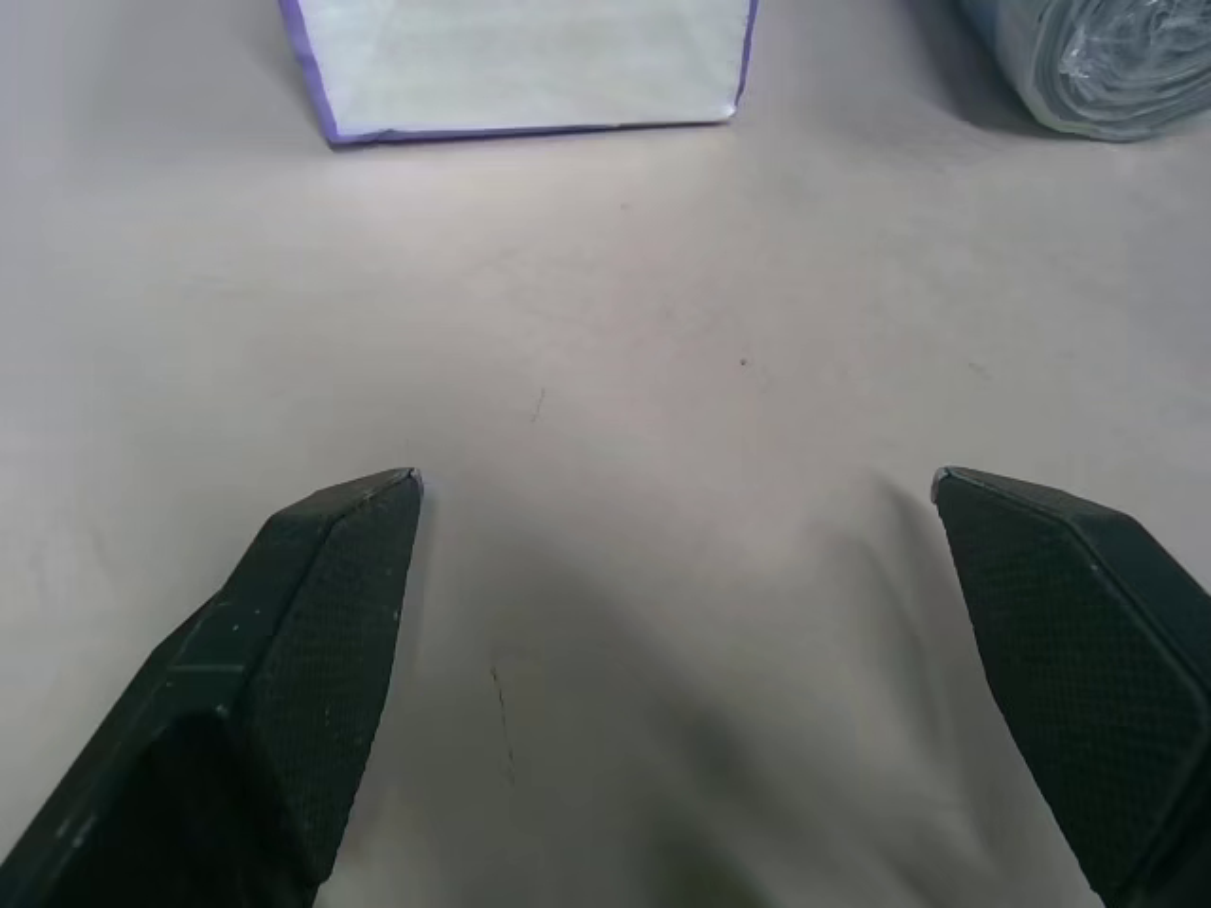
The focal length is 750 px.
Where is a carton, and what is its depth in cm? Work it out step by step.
Position in the image: (521, 67)
Opposite edges: (303, 73), (746, 73)
Apparent size = 746 - 303 = 443 px
Actual size: about 8.8 cm
Distance from the camera = focal length * actual size / apparent size = 750 * 8.8 / 443 = 14.9 cm
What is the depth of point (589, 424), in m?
0.116
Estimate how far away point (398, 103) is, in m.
0.146
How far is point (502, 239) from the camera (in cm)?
13.8
